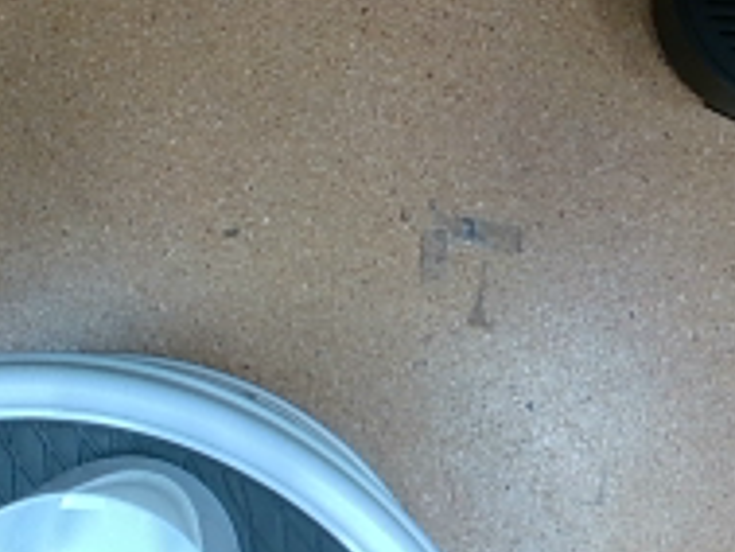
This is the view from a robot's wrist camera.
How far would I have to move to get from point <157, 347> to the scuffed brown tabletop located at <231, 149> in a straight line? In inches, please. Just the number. 3.7
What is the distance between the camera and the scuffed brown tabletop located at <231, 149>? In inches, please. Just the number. 20.5
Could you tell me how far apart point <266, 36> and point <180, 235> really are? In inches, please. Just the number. 3.8
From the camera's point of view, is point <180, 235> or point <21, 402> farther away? point <180, 235>
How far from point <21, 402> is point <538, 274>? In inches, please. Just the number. 10.5
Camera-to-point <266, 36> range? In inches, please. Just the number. 20.7
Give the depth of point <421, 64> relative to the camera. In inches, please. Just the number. 20.8
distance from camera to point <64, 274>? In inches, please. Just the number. 20.2
